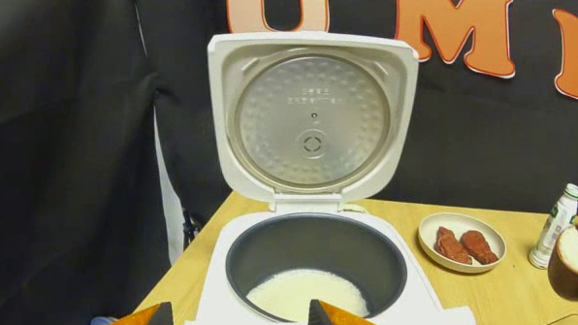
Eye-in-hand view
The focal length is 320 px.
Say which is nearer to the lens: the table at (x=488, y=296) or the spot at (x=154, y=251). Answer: the table at (x=488, y=296)
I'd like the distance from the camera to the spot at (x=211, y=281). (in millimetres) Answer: 294 millimetres
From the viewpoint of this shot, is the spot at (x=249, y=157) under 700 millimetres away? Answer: yes
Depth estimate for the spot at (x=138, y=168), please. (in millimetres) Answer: 927 millimetres
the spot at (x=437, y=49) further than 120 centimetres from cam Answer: no
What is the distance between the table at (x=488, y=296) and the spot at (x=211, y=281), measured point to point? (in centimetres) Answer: 47.8 centimetres
